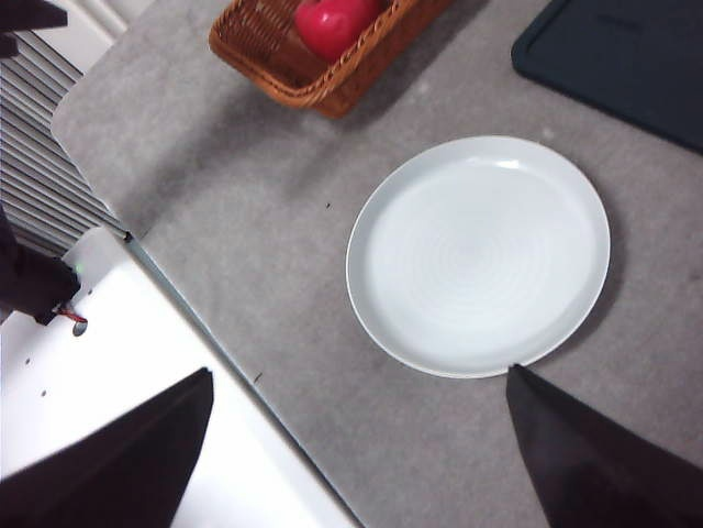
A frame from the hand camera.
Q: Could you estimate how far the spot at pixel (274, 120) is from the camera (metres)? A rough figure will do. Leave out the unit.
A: 0.51
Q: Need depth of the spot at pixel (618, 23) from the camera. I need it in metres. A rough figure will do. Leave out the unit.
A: 0.39
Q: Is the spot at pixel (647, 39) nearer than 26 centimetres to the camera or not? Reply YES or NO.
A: NO
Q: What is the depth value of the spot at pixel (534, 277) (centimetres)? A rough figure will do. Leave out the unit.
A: 34
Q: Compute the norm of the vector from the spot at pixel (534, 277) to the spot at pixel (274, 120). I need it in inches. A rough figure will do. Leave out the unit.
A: 12
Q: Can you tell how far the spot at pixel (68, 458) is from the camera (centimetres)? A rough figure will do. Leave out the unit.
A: 8
